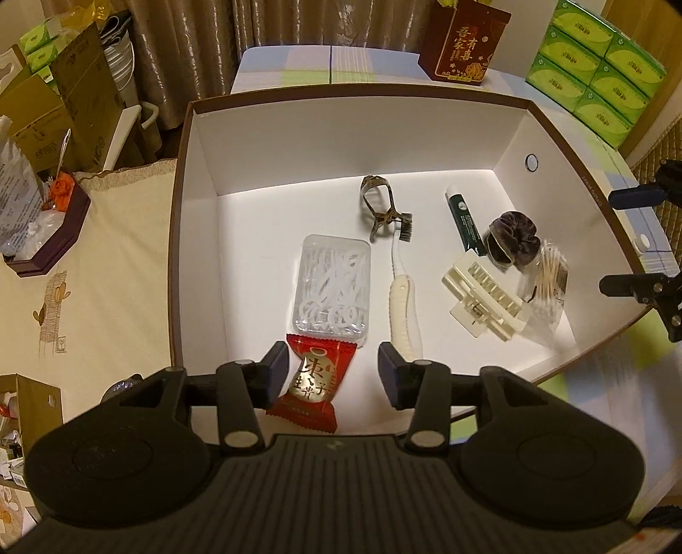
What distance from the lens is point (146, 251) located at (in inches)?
21.94

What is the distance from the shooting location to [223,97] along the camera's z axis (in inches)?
7.80

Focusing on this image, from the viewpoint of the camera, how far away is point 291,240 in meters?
0.276

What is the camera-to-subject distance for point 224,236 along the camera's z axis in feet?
0.891

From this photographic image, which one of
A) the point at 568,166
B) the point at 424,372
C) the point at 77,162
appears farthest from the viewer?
the point at 77,162

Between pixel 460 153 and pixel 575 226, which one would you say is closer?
pixel 575 226

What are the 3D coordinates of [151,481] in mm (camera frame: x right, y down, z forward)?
(-34, 39, 42)

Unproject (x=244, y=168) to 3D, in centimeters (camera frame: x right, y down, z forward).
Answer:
(-8.3, -9.4, 26.5)

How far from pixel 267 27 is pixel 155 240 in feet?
3.335

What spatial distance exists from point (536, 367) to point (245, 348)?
25.1 cm

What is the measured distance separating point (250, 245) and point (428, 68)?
0.429 m

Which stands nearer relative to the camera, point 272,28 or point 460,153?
point 460,153

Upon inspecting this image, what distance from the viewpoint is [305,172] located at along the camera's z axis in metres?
0.292

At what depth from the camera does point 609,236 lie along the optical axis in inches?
7.93

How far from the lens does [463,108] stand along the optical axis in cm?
25.1

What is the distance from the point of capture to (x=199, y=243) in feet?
0.633

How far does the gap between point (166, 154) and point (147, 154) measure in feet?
0.601
